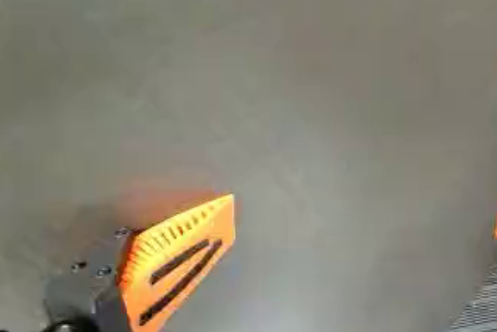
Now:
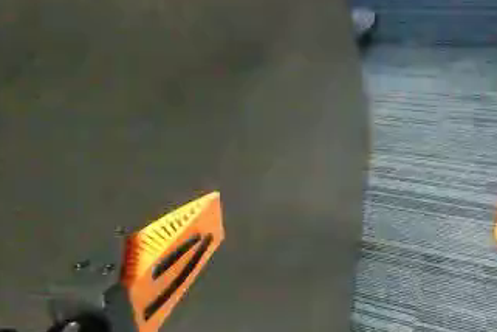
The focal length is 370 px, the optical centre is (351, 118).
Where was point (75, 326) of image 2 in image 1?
on the gripper
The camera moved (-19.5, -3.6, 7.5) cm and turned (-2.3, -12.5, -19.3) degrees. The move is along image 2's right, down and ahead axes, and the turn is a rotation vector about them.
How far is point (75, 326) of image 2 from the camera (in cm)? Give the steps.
In image 1: it moves with the camera, so can't triangulate
Depth by eye ≈ 10.3 cm
